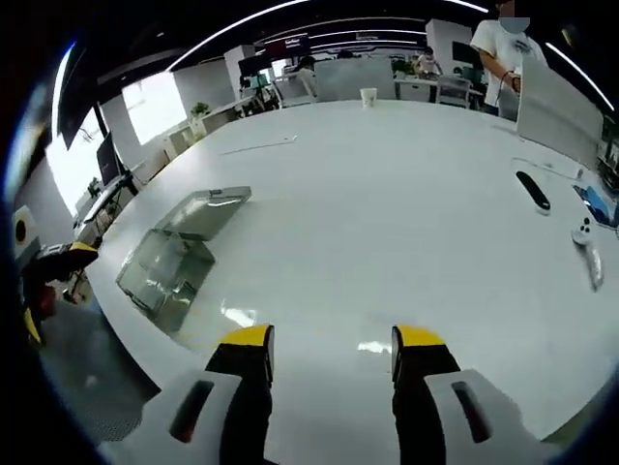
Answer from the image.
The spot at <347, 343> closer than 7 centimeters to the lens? no
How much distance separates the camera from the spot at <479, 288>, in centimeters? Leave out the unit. 15.7
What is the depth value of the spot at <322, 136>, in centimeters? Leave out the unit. 49.8
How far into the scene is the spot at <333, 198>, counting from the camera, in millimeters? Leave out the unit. 291
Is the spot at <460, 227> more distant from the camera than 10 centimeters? yes
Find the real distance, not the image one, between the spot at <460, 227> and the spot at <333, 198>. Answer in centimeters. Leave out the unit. 18.1
